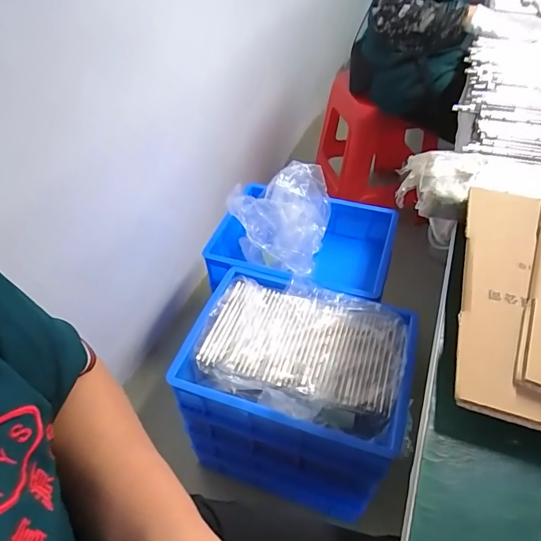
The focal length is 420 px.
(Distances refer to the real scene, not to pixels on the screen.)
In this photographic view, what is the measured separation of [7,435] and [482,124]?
0.671 meters

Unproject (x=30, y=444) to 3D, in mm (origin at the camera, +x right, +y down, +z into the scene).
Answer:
(-117, 85, 205)

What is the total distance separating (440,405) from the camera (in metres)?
0.358

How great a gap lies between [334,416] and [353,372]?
0.088 meters

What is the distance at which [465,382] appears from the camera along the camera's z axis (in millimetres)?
345

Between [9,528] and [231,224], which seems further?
[231,224]

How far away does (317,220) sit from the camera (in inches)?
40.59

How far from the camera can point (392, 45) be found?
46.75 inches

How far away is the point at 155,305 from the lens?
1436 mm

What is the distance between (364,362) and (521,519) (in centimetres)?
44.5

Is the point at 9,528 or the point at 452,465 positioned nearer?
the point at 9,528

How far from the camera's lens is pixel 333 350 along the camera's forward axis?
793mm

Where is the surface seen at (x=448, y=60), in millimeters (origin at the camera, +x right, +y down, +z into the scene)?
(497, -586, 1181)

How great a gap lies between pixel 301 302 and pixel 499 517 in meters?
0.603

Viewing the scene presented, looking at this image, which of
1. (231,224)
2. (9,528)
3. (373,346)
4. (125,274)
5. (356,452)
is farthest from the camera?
(125,274)

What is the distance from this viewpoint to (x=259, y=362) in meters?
0.799

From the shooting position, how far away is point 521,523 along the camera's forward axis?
30.0 cm

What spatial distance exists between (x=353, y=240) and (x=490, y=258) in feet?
2.520

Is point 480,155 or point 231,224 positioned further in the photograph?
point 231,224

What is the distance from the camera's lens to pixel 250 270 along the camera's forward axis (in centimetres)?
95.6

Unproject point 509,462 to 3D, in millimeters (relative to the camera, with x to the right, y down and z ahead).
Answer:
(187, 150, 330)

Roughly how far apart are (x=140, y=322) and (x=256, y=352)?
768 millimetres

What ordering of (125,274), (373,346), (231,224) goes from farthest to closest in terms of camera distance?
(125,274) > (231,224) > (373,346)
